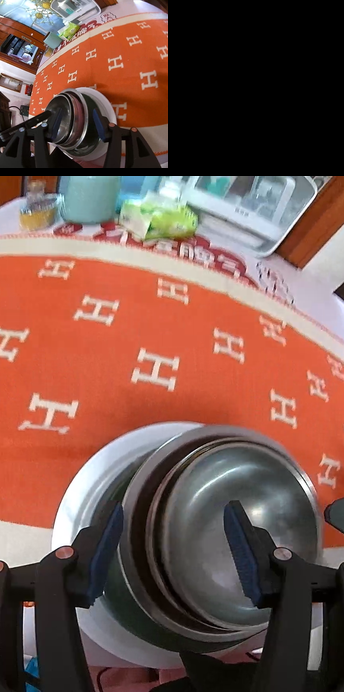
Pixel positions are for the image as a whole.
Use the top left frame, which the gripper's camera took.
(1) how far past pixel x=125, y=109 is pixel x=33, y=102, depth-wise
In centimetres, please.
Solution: 33.7
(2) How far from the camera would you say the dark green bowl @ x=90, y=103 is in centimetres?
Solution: 16.5
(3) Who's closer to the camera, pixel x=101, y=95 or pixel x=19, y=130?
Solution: pixel x=19, y=130
